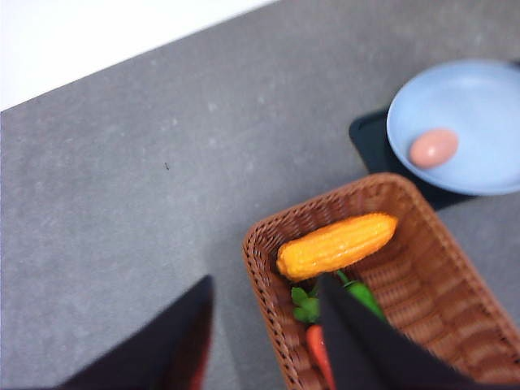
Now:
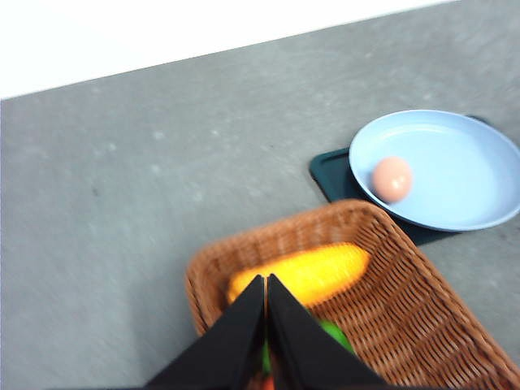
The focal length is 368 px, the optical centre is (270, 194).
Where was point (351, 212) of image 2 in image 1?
[381, 185]
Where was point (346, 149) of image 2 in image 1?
[385, 110]
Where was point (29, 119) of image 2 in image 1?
[103, 99]
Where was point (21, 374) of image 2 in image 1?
[133, 315]
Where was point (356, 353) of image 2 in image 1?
[382, 304]
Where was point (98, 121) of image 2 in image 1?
[160, 96]
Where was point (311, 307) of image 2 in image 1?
[346, 266]
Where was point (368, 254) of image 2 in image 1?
[396, 222]
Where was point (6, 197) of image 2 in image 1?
[99, 174]
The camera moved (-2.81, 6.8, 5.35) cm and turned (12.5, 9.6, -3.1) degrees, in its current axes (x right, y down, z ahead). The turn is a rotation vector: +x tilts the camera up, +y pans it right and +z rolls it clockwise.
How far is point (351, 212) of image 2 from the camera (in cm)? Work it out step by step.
In image 1: (381, 185)
Lens distortion: small
Corrected for the turn = (381, 185) rotated by (-12.5, -9.6, 3.1) degrees = (316, 270)
Shift in y = 270 - 212 = 58 px
Pixels from centre = 270 - 194 = 76 px
Depth = (focal length * move down - pixels from centre * move ahead) / shift = (368 * 6.8 - 76 * 5.35) / 58 = (2502.4 - 406.6) / 58 = 2095.8 / 58 = 36.1 cm
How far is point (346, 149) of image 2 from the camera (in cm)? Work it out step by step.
In image 1: (385, 110)
Lens distortion: small
Corrected for the turn = (385, 110) rotated by (-12.5, -9.6, 3.1) degrees = (320, 198)
Shift in y = 198 - 149 = 49 px
Pixels from centre = 198 - 194 = 4 px
Depth = (focal length * move down - pixels from centre * move ahead) / shift = (368 * 6.8 - 4 * 5.35) / 49 = (2502.4 - 21.4) / 49 = 2481 / 49 = 50.6 cm
